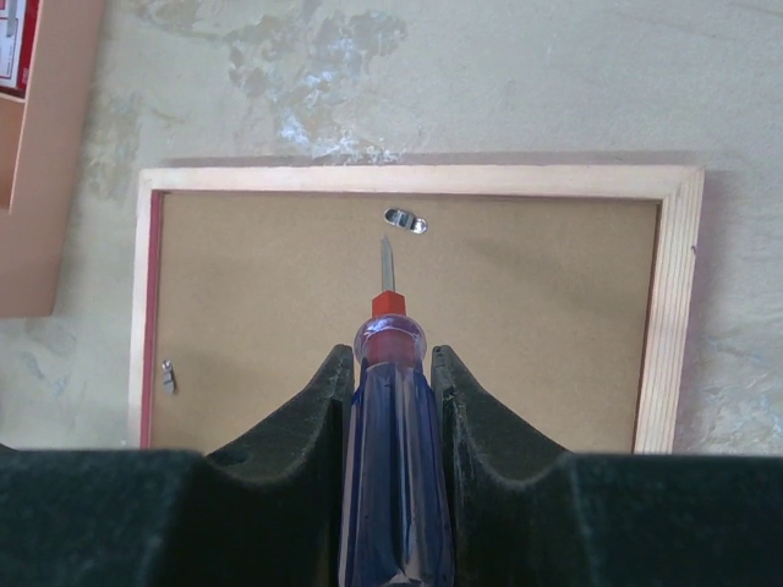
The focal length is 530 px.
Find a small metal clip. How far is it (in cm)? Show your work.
Position in the image: (400, 219)
Edges: (386, 213), (426, 228)
Apparent span = √((426 - 386)² + (228 - 213)²) = 43 px
Actual span ≈ 2.4 cm
Distance = focal length · actual span / apparent span = 530 · 2.4 / 43 = 29.6 cm
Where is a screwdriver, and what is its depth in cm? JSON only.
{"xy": [397, 535], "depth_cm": 9.6}
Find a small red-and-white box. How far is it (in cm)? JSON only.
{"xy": [4, 64], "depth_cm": 38.0}
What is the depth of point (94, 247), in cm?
40.5
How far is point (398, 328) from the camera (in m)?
0.148
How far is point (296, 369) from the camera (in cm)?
31.3
